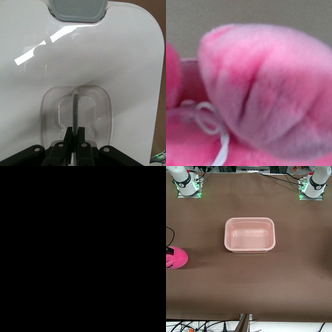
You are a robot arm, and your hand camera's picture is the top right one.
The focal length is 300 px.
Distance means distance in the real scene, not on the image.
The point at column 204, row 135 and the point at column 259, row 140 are 1 inch apart.
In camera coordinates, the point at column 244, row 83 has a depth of 4 inches.
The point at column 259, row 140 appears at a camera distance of 4 inches.
